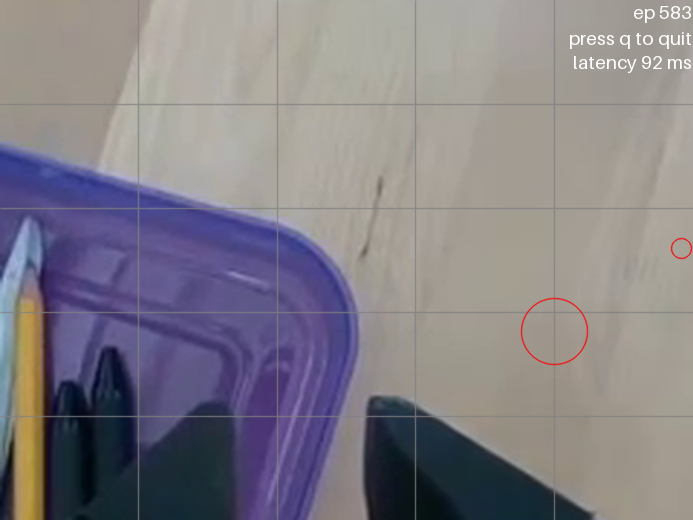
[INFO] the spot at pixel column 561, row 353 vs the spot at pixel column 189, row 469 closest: spot at pixel column 189, row 469
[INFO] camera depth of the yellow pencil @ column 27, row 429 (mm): 234
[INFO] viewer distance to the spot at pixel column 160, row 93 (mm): 259
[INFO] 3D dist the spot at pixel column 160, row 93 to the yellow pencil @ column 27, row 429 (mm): 99
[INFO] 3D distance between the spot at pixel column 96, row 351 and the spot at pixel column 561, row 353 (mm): 122
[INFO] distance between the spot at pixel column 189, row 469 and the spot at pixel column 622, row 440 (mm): 191
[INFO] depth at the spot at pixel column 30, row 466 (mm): 233
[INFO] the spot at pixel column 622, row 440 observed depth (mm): 253
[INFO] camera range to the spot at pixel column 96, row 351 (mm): 244
